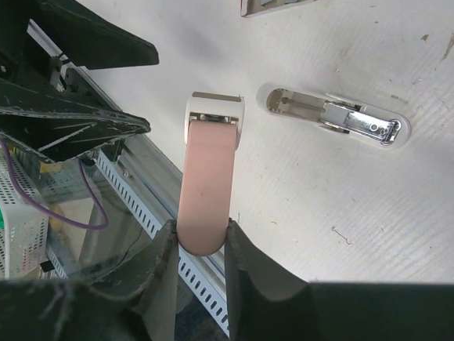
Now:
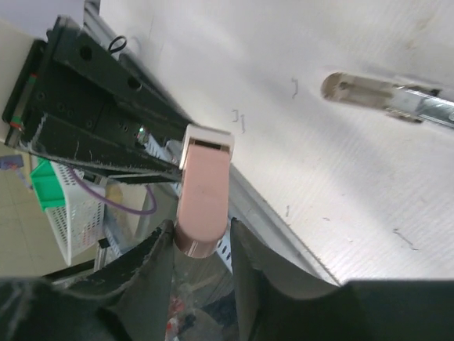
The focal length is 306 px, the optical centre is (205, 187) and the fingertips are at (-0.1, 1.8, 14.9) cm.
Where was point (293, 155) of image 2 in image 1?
[243, 165]
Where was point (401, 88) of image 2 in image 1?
[331, 103]
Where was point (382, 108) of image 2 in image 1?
[317, 121]
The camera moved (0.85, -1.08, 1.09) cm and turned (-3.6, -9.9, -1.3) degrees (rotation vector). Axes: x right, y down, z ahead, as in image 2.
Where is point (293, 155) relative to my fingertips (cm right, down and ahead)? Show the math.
Same point in image 1: (243, 165)
Lens distortion: small
Corrected for the turn = (243, 165) rotated by (3.6, 9.9, 1.3) degrees = (300, 146)
Disparity in y = 146 - 155 = -9 px, too small to triangulate
Estimated depth ≈ 30.1 cm
Right of the camera = (x - centre x) × depth / focal length = (293 - 205) × 30.1 / 306 = 8.7 cm
Down from the camera = (y - centre y) × depth / focal length = (155 - 187) × 30.1 / 306 = -3.1 cm
Offset = (right, down, depth) - fingertips = (8.7, -3.1, 30.1) - (-0.1, 1.8, 14.9) = (8.8, -4.9, 15.2) cm
If I closed now, would that point be between the fingertips? no
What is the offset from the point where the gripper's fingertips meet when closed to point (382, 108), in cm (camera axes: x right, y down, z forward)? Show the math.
Same point in image 1: (317, 121)
Lens distortion: small
Corrected for the turn = (317, 121) rotated by (3.6, 9.9, 1.3) degrees = (386, 97)
Disparity in y = 97 - 108 = -11 px
Pixels from centre = 97 - 187 = -90 px
Depth = (focal length × move down - pixels from centre × move ahead) / disparity = (306 × (-1.08) - (-90) × 1.09) / (-11) = (-330.48 - (-98.1)) / (-11) = -232.38 / (-11) = 21.1 cm
Right of the camera ≈ 12.4 cm
Down from the camera ≈ -5.5 cm
Offset = (right, down, depth) - fingertips = (12.4, -5.5, 21.1) - (-0.1, 1.8, 14.9) = (12.5, -7.3, 6.2) cm
If I closed now, would that point be between the fingertips? no
